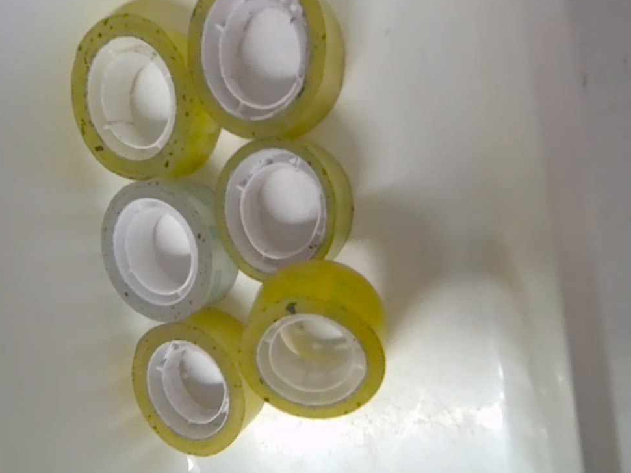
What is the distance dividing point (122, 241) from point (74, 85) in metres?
0.051

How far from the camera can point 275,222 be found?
0.493 ft

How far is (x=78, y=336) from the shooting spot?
157 mm

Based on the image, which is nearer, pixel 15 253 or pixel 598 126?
pixel 598 126

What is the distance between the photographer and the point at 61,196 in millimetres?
159

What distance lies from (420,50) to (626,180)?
67 millimetres

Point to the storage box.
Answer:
(444, 472)

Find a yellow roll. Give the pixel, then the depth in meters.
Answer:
(313, 356), 0.144 meters

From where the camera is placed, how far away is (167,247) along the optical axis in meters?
0.168

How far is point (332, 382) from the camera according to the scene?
0.137m

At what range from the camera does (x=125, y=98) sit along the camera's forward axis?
0.161 metres

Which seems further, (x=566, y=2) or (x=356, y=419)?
(x=356, y=419)

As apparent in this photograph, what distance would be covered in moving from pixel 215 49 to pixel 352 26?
0.042m

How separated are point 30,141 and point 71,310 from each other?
5.5 centimetres

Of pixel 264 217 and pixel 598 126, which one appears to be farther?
pixel 264 217

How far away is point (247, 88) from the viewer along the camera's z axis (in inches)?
5.64

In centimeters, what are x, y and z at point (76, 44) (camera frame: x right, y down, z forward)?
(-8.0, -5.9, 15.5)

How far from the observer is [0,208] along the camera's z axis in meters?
0.142

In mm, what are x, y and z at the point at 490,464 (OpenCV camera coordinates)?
(59, 71, 139)
